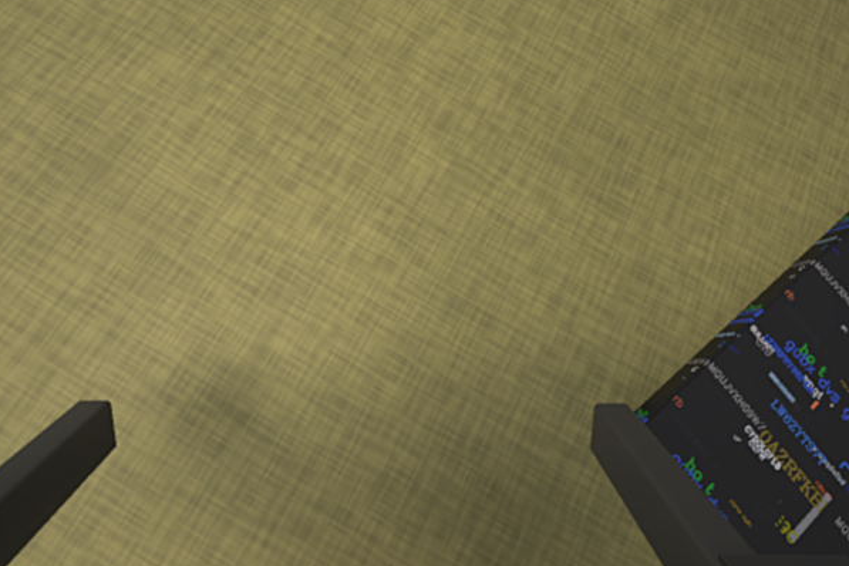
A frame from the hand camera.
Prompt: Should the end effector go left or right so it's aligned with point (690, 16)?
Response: Right!

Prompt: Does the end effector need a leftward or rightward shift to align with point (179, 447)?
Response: Looks like left.

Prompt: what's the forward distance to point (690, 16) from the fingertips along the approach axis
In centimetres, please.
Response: Point (690, 16) is 12.9 cm ahead.

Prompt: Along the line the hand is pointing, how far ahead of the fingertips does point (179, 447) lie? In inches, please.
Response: Looks like 1.2 in.

